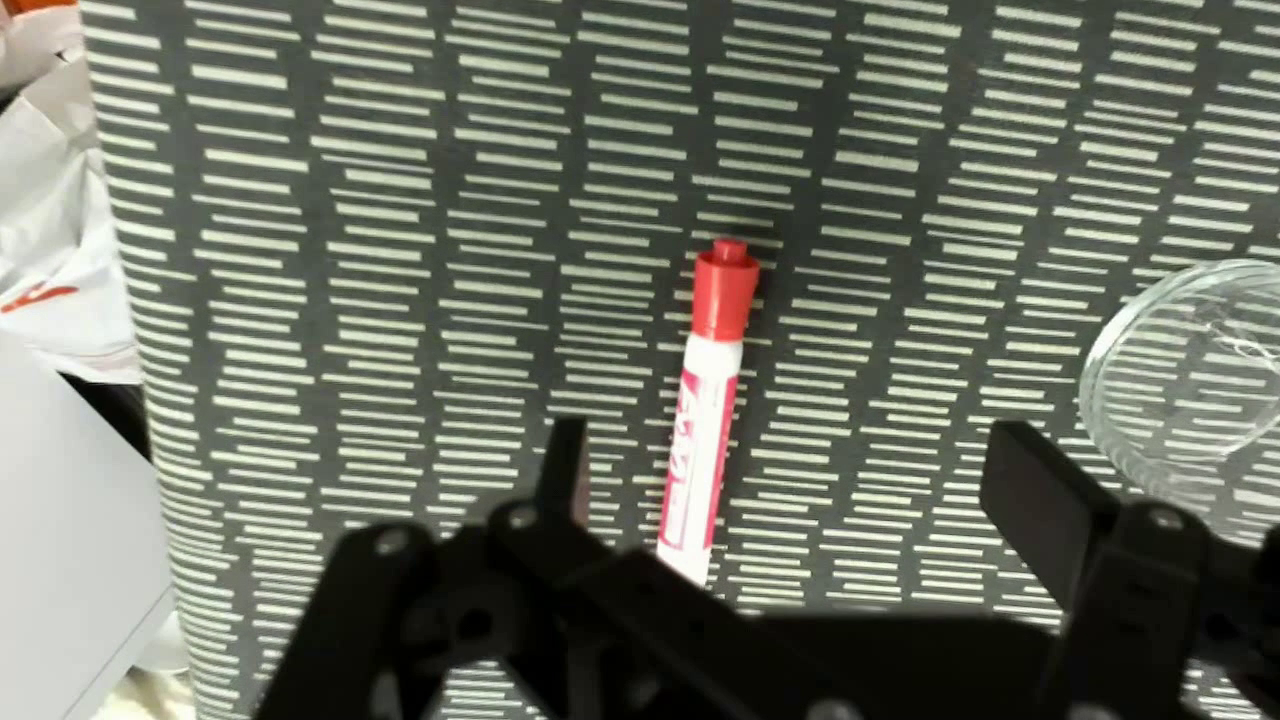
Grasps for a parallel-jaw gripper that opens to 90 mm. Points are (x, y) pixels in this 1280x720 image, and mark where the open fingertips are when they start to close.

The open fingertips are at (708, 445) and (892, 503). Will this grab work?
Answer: No

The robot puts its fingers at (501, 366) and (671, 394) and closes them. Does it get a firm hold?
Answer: No

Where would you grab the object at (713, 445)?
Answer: [[641, 401], [762, 410]]

